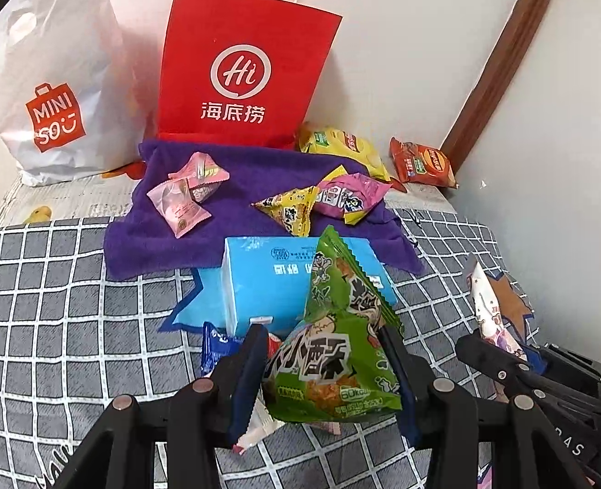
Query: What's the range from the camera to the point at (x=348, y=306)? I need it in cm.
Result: ~10.5 centimeters
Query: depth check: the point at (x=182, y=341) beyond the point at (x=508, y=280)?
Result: no
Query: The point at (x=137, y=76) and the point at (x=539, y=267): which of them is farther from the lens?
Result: the point at (x=539, y=267)
